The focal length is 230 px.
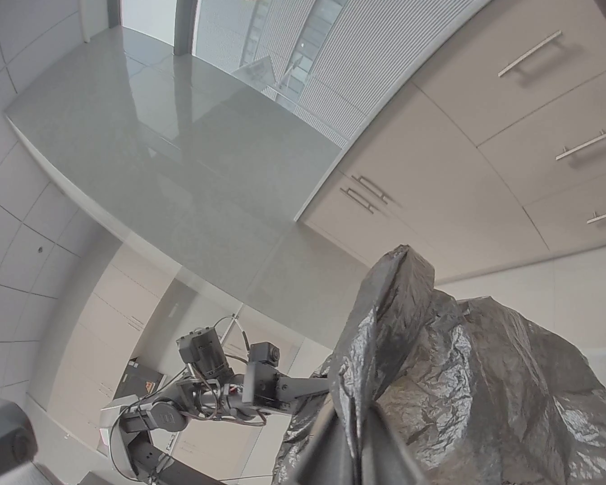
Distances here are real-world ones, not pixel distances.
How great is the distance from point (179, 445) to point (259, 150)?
2508 mm

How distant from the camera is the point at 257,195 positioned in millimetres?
1095

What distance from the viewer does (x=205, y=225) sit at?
978mm

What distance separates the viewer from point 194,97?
1.147m

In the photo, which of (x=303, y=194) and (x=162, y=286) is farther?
(x=162, y=286)

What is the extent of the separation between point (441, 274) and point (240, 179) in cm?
99.7

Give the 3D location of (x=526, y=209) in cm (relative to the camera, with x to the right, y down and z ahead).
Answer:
(58.2, -11.3, 44.6)

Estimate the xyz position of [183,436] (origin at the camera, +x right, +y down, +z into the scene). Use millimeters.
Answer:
(-1217, 1709, 1643)

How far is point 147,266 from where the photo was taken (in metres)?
2.277

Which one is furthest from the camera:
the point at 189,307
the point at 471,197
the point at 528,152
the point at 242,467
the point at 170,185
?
the point at 189,307

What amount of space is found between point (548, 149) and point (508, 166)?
0.347 ft

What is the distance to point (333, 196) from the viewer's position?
2.872ft

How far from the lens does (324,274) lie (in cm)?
107.2

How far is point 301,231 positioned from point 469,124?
31.96 inches

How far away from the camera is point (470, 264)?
28.38 inches

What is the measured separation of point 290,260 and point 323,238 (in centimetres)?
19.9

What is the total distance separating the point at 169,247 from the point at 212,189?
12.19 inches

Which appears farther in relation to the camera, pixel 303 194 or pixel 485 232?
pixel 303 194

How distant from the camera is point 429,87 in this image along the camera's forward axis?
16.09 inches

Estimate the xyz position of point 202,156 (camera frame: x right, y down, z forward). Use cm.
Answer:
(-47.9, -40.4, 107.2)

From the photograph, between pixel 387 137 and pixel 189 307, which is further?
pixel 189 307

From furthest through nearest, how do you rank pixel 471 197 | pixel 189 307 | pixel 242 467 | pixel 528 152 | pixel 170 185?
pixel 189 307 → pixel 242 467 → pixel 170 185 → pixel 471 197 → pixel 528 152

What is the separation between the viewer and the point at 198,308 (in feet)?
8.035
